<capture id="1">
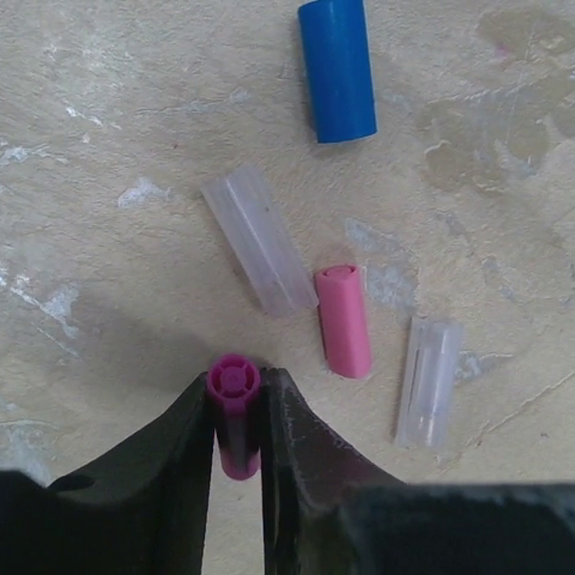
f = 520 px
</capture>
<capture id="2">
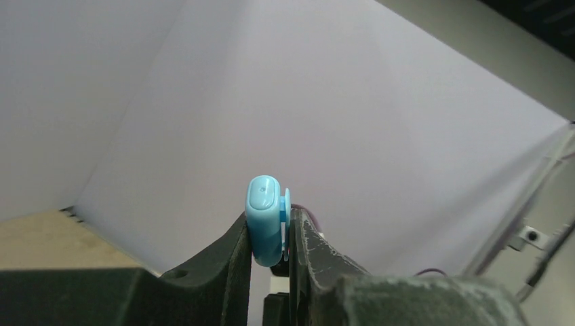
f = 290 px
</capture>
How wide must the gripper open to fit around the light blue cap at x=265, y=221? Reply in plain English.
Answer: The breadth of the light blue cap at x=265, y=221 is about 0.7 in.
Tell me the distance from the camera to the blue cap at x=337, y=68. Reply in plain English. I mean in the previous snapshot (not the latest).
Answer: The z-distance from the camera to the blue cap at x=337, y=68 is 4.6 in.
